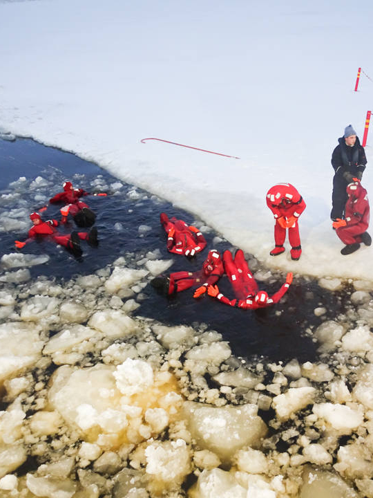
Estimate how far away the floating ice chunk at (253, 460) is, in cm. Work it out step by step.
Edge pixels: (235, 461), (267, 461)
Actual size ~ 26.7 cm
Apparent size = 267 - 235 = 32 px
Focal length ~ 430 px
Distance = focal length * actual size / apparent size = 430 * 26.7 / 32 = 358.8 cm
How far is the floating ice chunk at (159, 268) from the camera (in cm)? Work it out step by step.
Edge pixels: (145, 264), (172, 263)
Actual size ~ 38.5 cm
Apparent size = sqrt((172 - 145)**2 + (264 - 263)**2) = 27 px
Distance = focal length * actual size / apparent size = 430 * 38.5 / 27 = 613.1 cm
